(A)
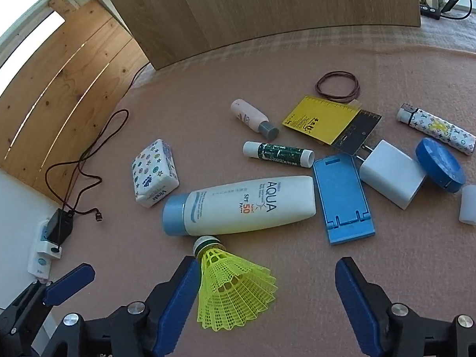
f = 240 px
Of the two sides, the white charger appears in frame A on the right.
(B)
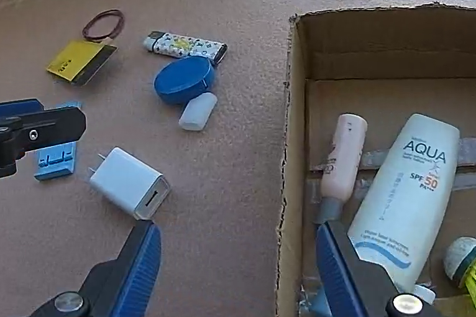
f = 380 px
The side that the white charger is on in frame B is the left.
